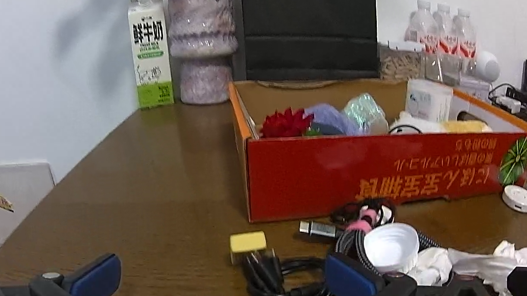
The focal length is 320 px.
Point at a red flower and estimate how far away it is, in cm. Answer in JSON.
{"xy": [287, 123], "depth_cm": 28.2}
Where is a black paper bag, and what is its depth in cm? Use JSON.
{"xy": [308, 8], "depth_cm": 52.3}
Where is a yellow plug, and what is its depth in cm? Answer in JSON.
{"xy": [248, 244], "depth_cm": 19.0}
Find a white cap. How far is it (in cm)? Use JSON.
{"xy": [390, 246], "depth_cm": 18.3}
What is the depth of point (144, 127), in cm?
52.2
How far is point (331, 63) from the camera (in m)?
0.56
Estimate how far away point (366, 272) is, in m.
0.11
